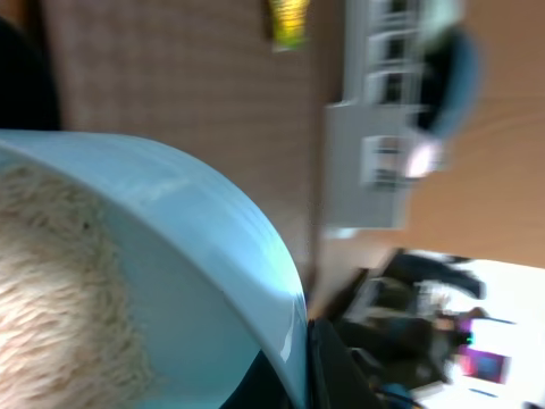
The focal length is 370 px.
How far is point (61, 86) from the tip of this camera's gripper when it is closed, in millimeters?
156

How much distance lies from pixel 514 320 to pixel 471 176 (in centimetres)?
247.6

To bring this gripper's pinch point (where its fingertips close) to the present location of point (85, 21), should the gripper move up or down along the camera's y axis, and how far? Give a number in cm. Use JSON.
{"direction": "up", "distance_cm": 12.1}

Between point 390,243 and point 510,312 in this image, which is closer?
point 390,243

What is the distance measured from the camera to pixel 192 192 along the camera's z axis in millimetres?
86

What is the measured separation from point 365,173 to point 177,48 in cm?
26.8

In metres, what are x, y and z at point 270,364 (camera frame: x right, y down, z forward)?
(0.000, 0.031, 0.071)

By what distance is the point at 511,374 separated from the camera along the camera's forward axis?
274.9 centimetres

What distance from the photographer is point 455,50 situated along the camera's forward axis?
48.3 cm

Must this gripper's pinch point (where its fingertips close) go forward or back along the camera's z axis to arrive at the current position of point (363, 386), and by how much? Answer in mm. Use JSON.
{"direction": "back", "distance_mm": 34}

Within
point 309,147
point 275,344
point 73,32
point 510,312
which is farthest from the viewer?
point 510,312

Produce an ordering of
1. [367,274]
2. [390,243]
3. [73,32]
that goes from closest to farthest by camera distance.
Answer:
[73,32] < [367,274] < [390,243]

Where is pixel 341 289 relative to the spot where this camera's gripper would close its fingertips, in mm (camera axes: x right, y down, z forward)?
(105, 102, 489)

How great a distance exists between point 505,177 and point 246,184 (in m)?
0.784

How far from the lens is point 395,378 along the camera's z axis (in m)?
0.471

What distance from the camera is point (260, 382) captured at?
0.218 ft

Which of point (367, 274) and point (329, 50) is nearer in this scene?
point (329, 50)

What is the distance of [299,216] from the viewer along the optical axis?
16.23 inches

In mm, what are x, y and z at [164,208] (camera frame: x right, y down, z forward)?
(-21, 1, 73)

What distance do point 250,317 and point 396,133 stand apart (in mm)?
383

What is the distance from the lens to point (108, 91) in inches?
7.71

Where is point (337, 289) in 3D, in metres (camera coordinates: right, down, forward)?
(0.103, 0.132, 0.572)

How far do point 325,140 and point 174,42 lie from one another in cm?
24.4

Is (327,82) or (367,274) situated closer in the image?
(327,82)

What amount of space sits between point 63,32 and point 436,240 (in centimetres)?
96.9

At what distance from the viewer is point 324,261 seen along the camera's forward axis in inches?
19.66

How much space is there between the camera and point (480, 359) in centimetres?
264.0
